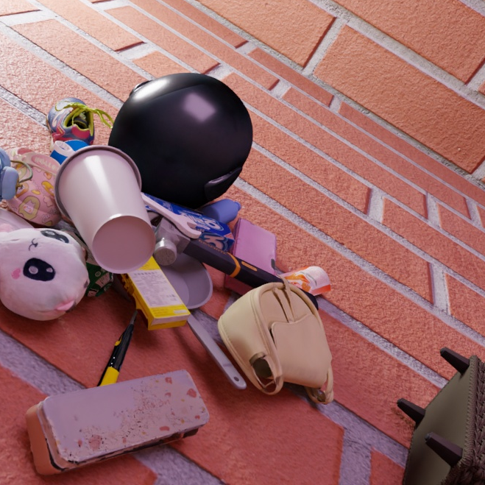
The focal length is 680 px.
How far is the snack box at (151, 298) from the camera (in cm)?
94.5
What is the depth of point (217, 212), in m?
1.308
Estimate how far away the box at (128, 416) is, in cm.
75.0
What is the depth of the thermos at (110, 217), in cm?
93.8
